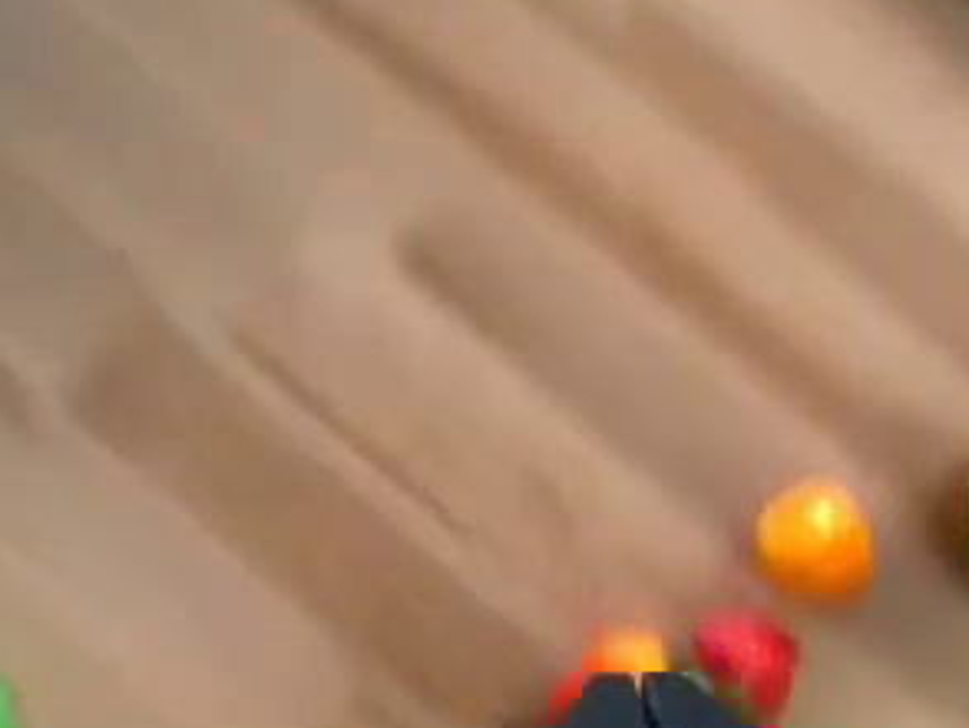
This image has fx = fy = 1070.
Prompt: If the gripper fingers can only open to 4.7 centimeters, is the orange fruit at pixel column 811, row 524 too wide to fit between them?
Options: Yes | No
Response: No

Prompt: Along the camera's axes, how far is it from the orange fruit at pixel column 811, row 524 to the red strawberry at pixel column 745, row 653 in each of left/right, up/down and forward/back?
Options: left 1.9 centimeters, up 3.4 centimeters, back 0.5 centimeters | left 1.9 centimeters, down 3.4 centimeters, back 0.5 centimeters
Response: left 1.9 centimeters, down 3.4 centimeters, back 0.5 centimeters

